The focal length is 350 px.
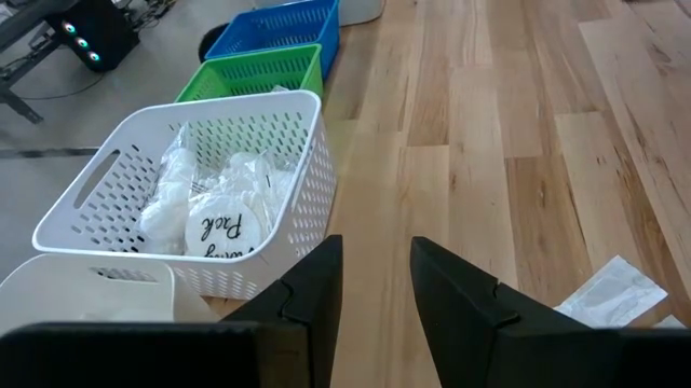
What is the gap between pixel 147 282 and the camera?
0.236 m

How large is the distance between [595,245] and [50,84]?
4114 millimetres

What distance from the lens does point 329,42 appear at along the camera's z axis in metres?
0.420

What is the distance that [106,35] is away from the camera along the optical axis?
2968mm

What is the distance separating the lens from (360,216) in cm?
28.9

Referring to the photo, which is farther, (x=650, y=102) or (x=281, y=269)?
(x=650, y=102)

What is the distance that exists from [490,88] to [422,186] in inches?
5.43

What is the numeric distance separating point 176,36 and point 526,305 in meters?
3.718

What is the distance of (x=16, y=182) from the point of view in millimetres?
2201

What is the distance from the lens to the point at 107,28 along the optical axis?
297.7cm

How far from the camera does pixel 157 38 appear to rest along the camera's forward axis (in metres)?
3.185

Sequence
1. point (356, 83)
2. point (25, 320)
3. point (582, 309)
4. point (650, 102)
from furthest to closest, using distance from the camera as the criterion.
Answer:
point (356, 83), point (650, 102), point (25, 320), point (582, 309)

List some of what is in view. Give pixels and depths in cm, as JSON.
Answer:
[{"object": "white plastic basket", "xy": [130, 172], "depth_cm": 31.0}]

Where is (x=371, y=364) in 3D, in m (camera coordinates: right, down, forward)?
(0.015, 0.104, 0.215)

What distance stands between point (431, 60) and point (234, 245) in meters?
0.301

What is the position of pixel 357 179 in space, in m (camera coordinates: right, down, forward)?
(0.009, -0.016, 0.314)

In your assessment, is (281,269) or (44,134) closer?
(281,269)

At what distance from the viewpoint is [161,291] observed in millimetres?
242
